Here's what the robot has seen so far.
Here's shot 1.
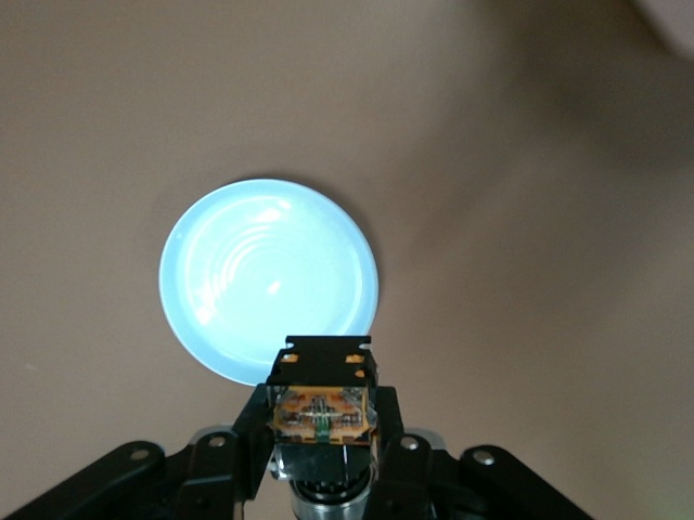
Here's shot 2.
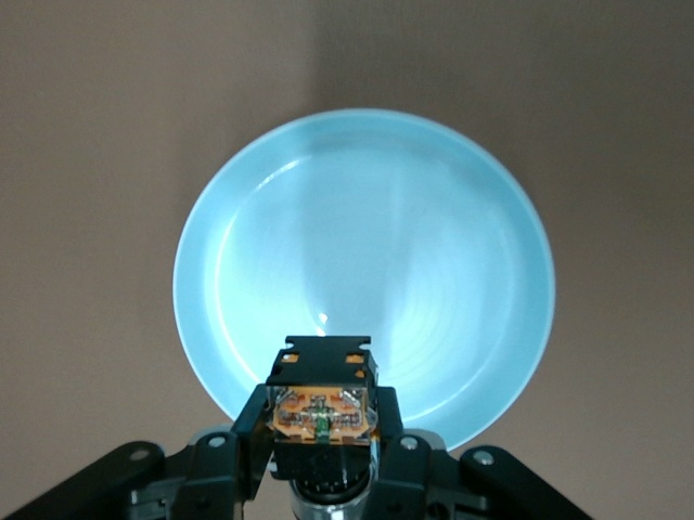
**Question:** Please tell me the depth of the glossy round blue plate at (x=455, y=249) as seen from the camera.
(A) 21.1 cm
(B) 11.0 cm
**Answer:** (A)

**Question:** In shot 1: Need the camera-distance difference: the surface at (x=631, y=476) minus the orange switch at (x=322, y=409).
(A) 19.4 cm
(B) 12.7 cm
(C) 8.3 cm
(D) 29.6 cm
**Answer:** (D)

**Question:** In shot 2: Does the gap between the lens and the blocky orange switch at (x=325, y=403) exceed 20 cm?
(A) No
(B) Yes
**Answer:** (A)

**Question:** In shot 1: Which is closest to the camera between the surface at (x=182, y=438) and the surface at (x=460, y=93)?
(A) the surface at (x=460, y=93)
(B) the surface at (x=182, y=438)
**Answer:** (A)

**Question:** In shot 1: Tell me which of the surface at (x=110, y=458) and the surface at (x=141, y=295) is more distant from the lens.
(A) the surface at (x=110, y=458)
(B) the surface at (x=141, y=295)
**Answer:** (B)

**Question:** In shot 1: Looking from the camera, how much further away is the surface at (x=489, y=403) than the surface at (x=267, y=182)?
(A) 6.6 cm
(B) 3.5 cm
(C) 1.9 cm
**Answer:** (A)

